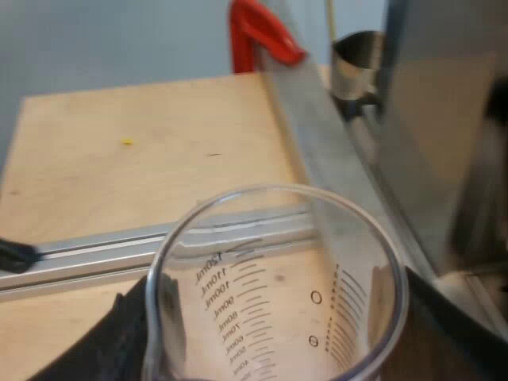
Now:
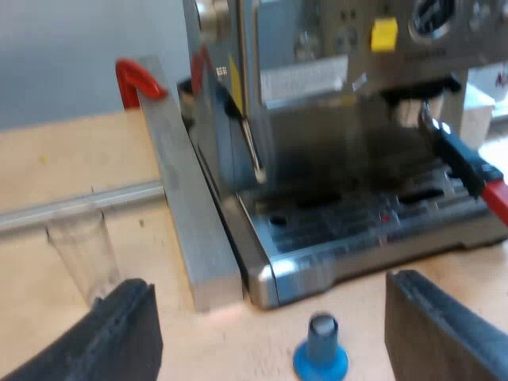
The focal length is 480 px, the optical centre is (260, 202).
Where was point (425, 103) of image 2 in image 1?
out of view
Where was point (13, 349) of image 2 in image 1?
out of view
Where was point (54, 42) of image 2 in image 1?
out of view
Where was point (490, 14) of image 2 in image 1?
out of view
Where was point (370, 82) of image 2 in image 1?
out of view
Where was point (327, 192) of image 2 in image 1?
out of view
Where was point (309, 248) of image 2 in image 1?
out of view
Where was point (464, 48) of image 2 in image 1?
out of view
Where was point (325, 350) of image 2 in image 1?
out of view
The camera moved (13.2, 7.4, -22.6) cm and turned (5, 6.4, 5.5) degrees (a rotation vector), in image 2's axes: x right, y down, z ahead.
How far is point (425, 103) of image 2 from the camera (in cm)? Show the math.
In image 1: out of view, so can't triangulate
Estimated depth ≈ 46.5 cm
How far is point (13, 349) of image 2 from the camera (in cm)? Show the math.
In image 1: out of view, so can't triangulate
Estimated depth ≈ 47.2 cm
